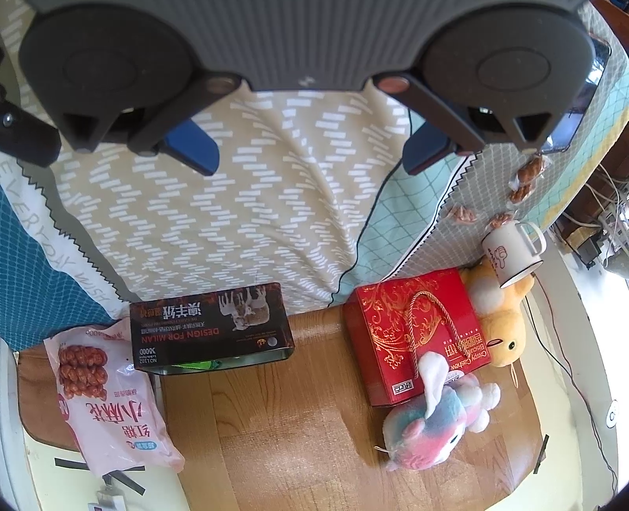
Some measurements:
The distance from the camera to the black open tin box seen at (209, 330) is 32.1 cm.
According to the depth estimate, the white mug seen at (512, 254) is 36.9 cm from the camera.
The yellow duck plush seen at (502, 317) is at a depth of 42.5 cm.
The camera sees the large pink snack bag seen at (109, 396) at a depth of 29.1 cm.
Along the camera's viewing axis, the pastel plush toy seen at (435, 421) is 32.3 cm out.
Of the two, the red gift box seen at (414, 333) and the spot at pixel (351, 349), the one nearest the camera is the red gift box seen at (414, 333).
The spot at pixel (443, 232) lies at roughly 34.0 cm from the camera.
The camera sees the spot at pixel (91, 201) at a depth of 17.1 cm.
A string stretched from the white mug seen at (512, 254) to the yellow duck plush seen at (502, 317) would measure 13.3 cm.
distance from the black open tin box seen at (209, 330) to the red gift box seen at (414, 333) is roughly 30.6 cm
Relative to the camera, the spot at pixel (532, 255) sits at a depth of 35.3 cm.
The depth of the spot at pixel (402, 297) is 46.0 cm.
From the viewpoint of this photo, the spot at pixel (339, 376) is 48.3 cm away.
